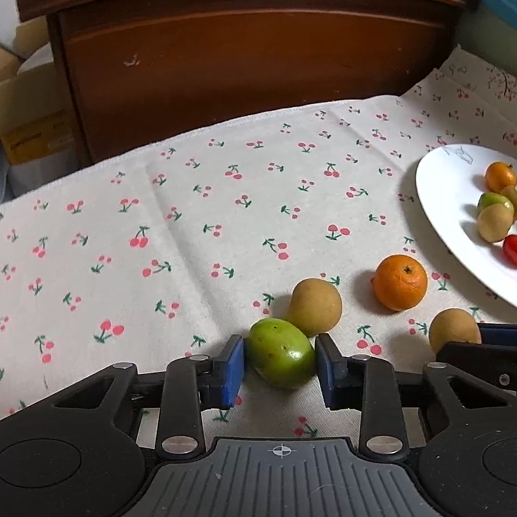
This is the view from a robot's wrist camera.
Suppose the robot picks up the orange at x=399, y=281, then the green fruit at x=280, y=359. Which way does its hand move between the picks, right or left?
left
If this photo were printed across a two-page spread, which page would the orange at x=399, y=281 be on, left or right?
right
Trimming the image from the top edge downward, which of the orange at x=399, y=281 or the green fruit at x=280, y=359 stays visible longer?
the green fruit
